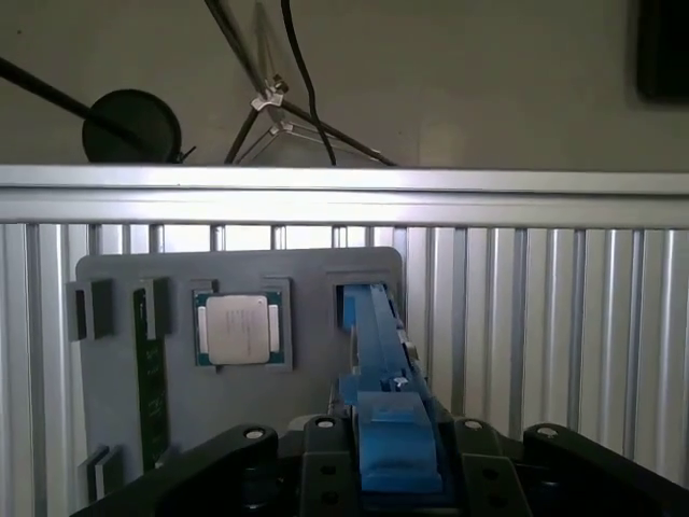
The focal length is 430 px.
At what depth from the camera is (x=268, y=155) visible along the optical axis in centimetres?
101.3

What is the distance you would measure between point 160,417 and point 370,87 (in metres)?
0.997

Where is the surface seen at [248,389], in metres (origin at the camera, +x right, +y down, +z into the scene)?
(-0.058, 0.075, 0.257)

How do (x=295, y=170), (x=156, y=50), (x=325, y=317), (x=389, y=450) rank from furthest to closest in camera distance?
(x=156, y=50) > (x=295, y=170) > (x=325, y=317) > (x=389, y=450)

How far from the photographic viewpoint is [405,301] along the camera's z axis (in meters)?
0.283

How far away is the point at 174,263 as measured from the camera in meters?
0.257

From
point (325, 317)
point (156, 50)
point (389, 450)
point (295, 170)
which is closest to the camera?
point (389, 450)

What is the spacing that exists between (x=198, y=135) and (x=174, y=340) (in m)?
0.914

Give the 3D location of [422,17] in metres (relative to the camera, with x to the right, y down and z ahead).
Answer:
(0.202, -0.637, 1.091)

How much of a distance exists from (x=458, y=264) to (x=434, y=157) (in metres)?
0.850

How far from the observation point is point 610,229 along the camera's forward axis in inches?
11.32

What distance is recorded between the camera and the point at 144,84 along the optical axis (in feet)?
3.453

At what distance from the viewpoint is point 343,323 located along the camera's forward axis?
251mm

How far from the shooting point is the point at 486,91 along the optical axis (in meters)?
1.086

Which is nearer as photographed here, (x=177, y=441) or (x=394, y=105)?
(x=177, y=441)

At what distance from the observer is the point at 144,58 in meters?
1.054

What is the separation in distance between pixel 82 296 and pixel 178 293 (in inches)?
2.18

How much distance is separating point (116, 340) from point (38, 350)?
0.201ft

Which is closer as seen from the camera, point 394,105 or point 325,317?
point 325,317

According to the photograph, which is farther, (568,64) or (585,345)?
(568,64)

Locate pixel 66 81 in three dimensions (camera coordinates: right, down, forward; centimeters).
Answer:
(-69.3, -45.7, 105.1)

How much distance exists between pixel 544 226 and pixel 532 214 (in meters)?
0.012

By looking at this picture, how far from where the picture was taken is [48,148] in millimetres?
1049
